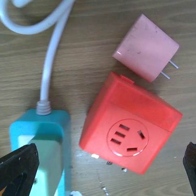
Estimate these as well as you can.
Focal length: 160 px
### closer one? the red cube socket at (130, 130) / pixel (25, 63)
the red cube socket at (130, 130)

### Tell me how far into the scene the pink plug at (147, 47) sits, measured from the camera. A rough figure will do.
13 cm

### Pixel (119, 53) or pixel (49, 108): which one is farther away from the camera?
pixel (49, 108)

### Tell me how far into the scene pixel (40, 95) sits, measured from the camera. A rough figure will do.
16 cm

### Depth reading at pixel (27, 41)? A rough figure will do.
16 cm

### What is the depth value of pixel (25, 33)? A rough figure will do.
14 cm

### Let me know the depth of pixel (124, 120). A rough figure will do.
11 cm

